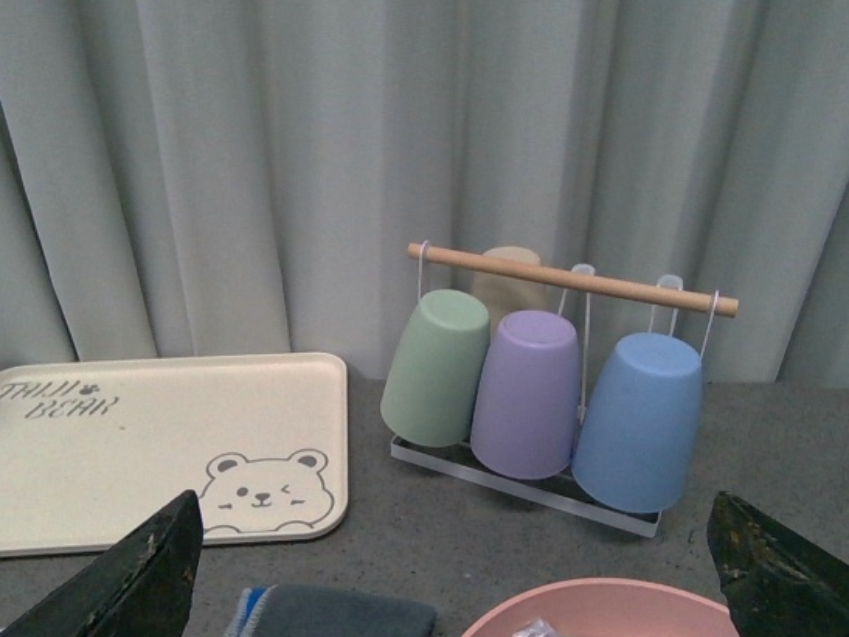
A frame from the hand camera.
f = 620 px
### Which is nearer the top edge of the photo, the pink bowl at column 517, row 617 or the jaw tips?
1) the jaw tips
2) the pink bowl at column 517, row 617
1

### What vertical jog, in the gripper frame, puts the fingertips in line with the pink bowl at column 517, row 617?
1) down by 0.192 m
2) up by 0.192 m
1

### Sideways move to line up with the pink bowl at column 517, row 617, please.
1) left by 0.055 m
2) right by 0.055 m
2

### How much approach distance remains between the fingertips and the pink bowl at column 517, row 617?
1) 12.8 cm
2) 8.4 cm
1

